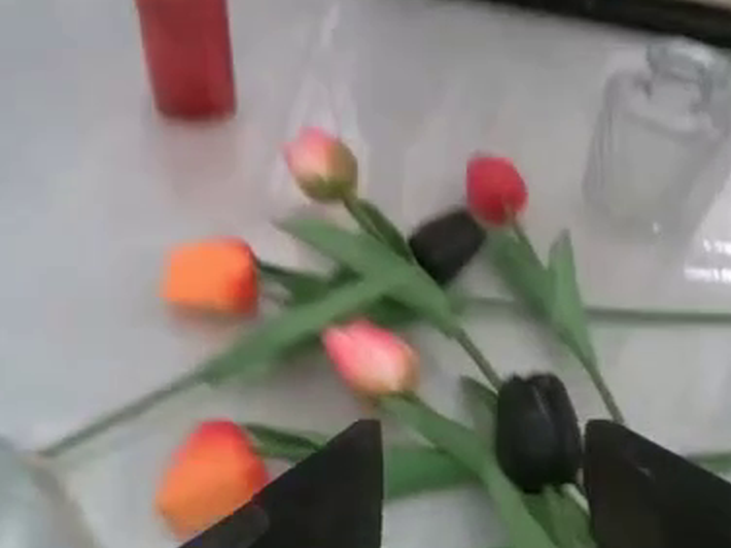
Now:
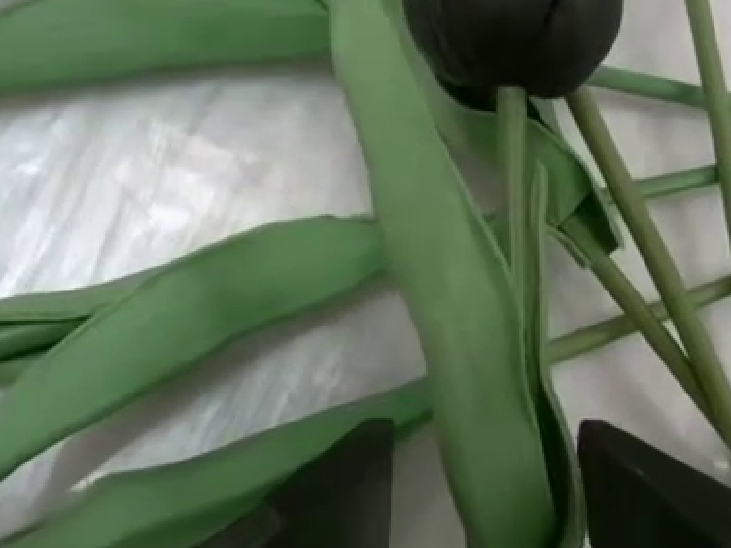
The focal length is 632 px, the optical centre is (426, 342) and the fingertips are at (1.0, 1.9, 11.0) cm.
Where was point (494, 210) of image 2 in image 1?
[554, 538]
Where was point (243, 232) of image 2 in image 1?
out of view
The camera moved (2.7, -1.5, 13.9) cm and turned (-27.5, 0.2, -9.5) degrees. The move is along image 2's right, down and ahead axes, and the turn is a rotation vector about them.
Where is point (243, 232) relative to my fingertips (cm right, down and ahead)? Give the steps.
Same point in image 1: out of view, so can't triangulate
Depth by eye ≈ 10.2 cm
Right of the camera = (x − centre x) × depth / focal length = (243 − 426) × 10.2 / 632 = -3.0 cm
Down from the camera = (y − centre y) × depth / focal length = (232 − 342) × 10.2 / 632 = -1.8 cm
Offset = (right, down, depth) − fingertips = (-3.0, -1.8, 10.2) − (1.0, 1.9, 11.0) = (-4.0, -3.7, -0.8) cm
Would closing now pinch that exact spot? no
